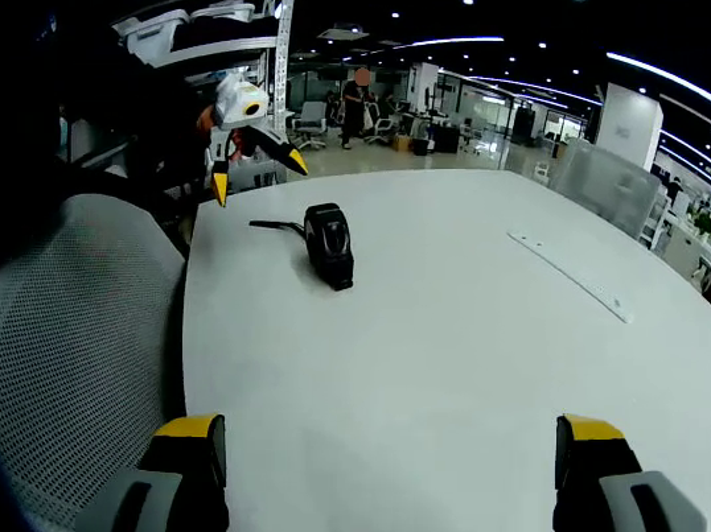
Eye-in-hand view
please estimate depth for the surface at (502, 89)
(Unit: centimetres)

495.2 centimetres.

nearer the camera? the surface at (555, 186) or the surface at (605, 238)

Pretty sure it's the surface at (605, 238).

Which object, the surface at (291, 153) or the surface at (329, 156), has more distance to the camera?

That's the surface at (329, 156).

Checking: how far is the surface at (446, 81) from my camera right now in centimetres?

513.0 centimetres or so.

